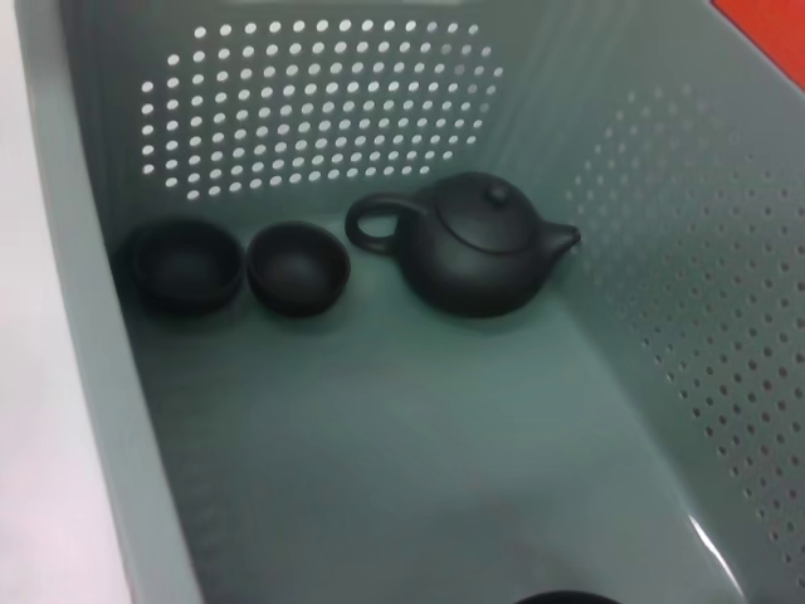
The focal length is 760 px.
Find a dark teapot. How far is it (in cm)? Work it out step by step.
Location: (471, 244)
Edge pixels: (397, 195), (538, 289)
Span in pixels = sqrt((538 - 397)**2 + (289 - 195)**2) = 169 px
Physical span ~ 8.5 cm
Depth = focal length * physical span / span in pixels = 760 * 8.5 / 169 = 38.2 cm
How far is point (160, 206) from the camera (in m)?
0.342
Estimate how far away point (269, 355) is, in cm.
34.8
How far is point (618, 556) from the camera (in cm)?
33.3
